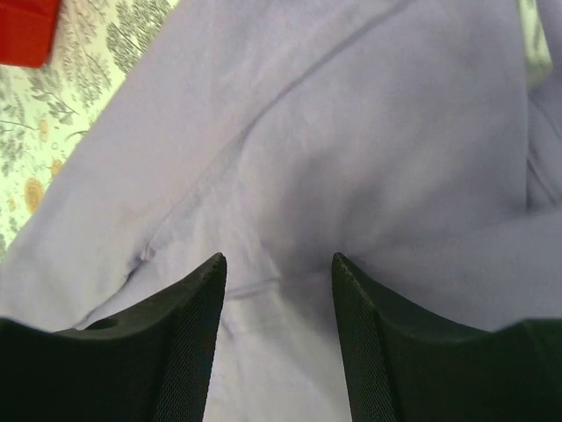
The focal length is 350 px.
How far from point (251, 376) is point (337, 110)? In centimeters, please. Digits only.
15
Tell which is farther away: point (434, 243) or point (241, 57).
point (241, 57)
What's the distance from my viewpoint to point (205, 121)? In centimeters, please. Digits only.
18
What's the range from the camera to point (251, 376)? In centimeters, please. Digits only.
20
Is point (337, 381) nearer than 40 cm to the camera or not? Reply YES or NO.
YES
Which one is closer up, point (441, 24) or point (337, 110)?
point (441, 24)
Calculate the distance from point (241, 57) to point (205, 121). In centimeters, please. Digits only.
4
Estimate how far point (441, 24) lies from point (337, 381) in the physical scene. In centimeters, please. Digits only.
16
